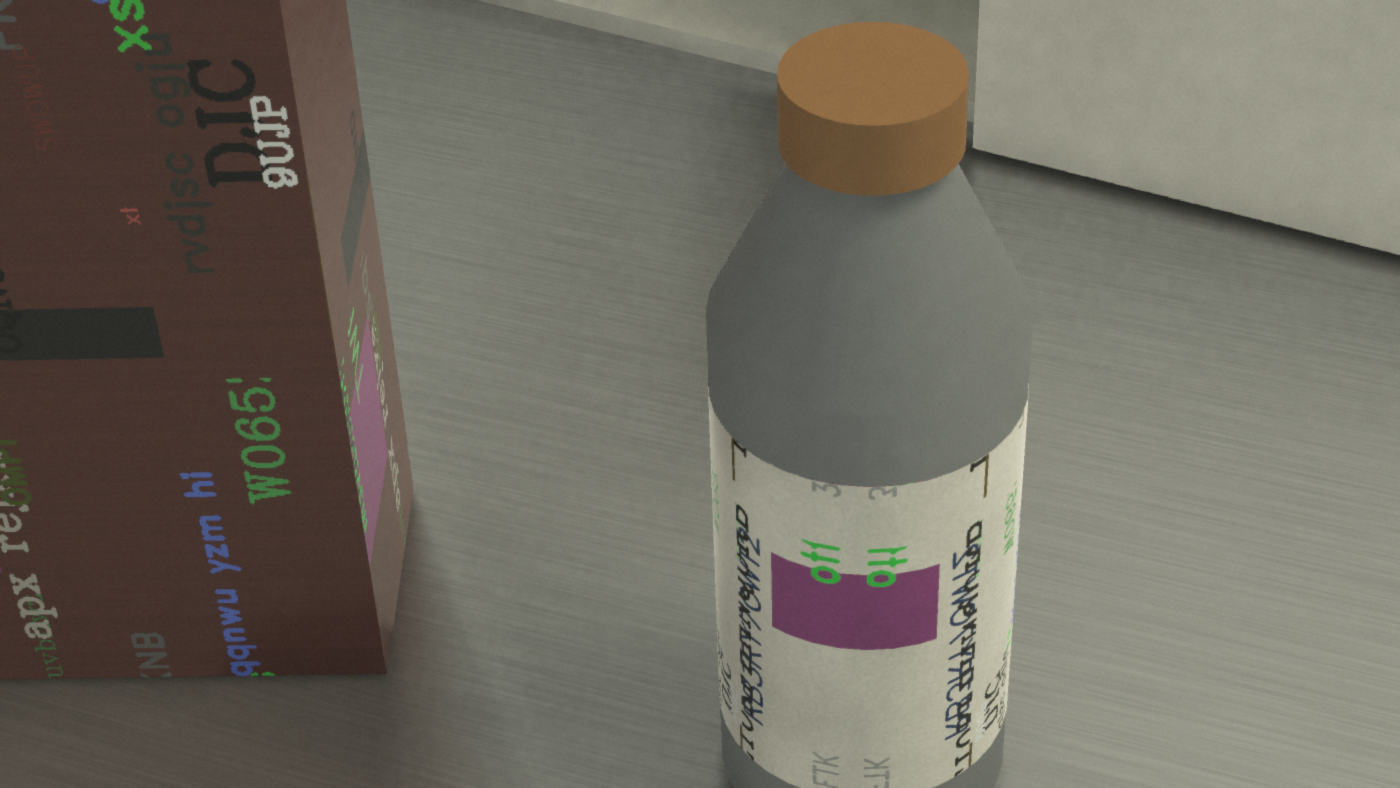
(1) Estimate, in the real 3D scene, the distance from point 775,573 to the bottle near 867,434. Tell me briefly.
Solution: Roughly 1.5 inches.
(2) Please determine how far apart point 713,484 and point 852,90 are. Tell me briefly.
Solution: It comes to 3.3 inches.
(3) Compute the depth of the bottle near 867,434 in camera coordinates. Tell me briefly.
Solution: Roughly 15.8 inches from the viewpoint.
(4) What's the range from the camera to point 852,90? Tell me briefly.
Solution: The camera is 15.2 inches from point 852,90.
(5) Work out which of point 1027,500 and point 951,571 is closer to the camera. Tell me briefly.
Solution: Going with point 951,571.
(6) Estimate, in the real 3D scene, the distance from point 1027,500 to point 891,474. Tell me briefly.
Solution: Roughly 5.5 inches.
